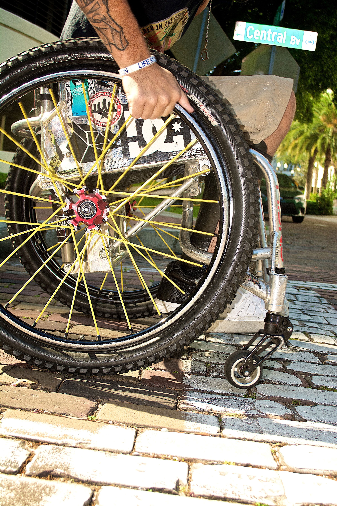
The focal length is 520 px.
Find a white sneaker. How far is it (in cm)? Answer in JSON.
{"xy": [246, 307], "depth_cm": 122.6}
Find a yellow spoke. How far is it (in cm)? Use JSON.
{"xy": [159, 196], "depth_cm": 98.3}
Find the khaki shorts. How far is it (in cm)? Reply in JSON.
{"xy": [254, 101], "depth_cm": 102.7}
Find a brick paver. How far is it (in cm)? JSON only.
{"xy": [107, 468], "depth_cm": 75.4}
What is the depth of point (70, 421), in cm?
84.4
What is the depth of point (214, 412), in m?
0.91
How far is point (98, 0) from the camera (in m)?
0.83
